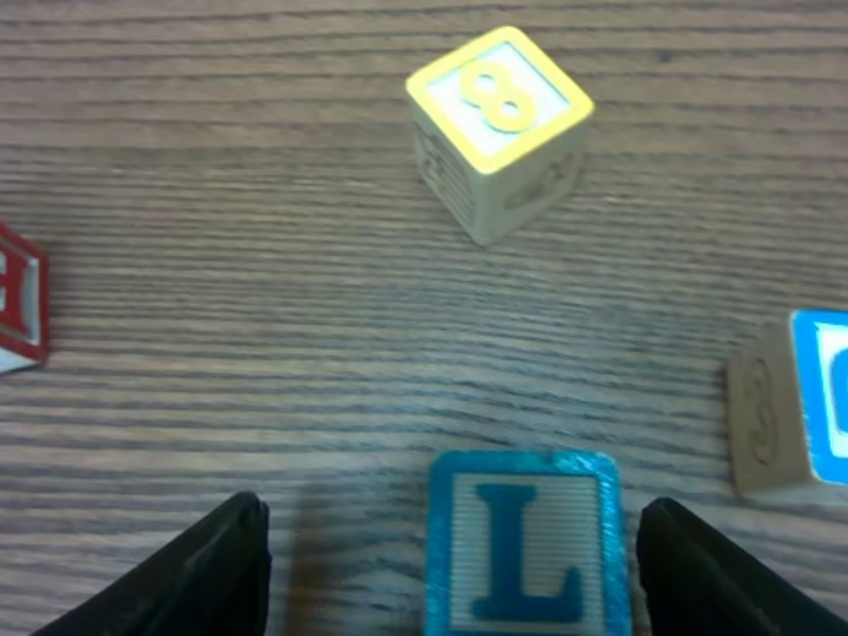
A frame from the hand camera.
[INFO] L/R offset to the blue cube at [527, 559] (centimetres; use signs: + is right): 1
